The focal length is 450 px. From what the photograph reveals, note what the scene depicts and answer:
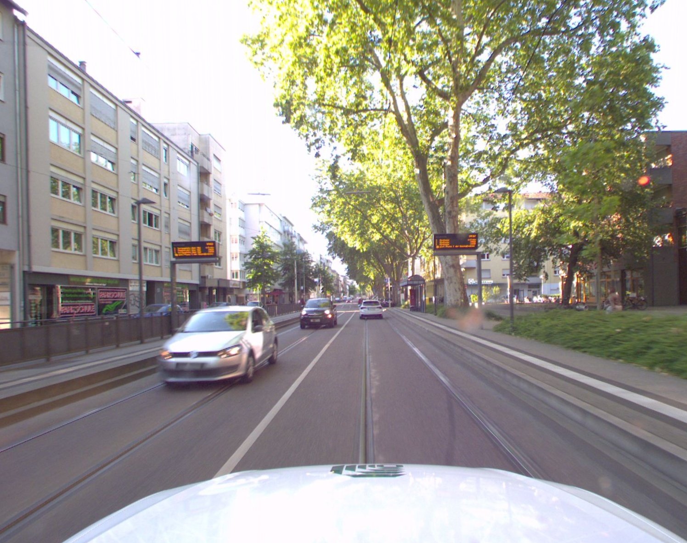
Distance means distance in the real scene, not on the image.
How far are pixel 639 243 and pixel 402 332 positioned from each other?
20824 millimetres

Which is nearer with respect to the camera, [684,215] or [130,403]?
[130,403]

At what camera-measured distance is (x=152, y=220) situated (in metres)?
35.3

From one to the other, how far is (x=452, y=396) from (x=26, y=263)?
887 inches

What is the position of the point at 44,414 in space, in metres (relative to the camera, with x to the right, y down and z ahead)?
(-4.17, 1.99, 6.33)

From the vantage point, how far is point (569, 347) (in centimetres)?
976

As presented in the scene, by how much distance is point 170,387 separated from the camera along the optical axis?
26.8 ft

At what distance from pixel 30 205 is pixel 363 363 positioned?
20.4 metres

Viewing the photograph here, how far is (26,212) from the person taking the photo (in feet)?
72.1

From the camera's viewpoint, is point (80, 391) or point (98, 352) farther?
point (98, 352)

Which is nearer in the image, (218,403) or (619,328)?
(218,403)

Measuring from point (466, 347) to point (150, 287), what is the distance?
30657mm

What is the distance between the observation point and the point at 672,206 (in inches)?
1318

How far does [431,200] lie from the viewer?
83.7ft

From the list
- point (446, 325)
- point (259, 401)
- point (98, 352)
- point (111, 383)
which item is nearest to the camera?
point (259, 401)

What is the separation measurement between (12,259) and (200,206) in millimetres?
26947

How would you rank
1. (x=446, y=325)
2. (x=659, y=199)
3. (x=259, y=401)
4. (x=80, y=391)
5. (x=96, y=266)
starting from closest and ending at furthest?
(x=259, y=401), (x=80, y=391), (x=446, y=325), (x=96, y=266), (x=659, y=199)

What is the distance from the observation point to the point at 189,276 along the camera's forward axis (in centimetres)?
4170

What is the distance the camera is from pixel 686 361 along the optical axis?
20.4 feet

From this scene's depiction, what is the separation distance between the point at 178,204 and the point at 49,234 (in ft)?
55.2

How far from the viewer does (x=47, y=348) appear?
33.9ft

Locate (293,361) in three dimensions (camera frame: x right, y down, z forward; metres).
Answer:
(-1.21, 2.22, 10.97)

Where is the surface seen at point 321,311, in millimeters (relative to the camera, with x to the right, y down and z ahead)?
(-1102, 2111, 23710)
